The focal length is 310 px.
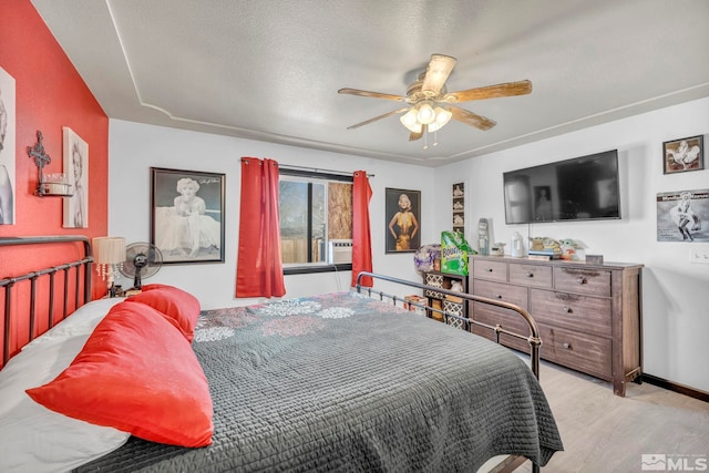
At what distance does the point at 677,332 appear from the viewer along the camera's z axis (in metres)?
2.61

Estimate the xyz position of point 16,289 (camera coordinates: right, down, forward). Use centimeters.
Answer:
(-145, 23, 132)

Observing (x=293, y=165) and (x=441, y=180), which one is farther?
(x=441, y=180)

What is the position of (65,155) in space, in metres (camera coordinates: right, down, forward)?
(-1.71, -0.48, 1.83)

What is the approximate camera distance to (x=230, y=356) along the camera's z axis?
1536 millimetres

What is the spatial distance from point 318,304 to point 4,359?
1780 mm

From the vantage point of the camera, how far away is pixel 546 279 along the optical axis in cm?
305

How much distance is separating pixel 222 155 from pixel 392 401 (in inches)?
123

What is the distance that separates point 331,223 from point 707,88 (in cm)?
363

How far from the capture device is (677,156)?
2609mm

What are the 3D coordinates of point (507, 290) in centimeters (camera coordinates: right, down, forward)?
(169, 60, 340)

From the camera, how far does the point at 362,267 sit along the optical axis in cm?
416

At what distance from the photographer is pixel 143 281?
9.80 feet

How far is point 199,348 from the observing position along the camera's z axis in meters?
1.64

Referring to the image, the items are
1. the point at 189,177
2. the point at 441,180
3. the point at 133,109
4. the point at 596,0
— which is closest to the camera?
the point at 596,0

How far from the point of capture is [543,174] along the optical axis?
3387mm

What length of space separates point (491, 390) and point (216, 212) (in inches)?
119

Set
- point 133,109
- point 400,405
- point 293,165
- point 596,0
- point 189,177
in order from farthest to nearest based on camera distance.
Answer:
point 293,165
point 189,177
point 133,109
point 596,0
point 400,405

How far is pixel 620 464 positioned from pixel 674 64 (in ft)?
8.26

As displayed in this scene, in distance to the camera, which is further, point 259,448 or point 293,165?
point 293,165

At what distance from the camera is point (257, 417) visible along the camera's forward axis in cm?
101

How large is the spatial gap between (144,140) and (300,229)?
1893 millimetres
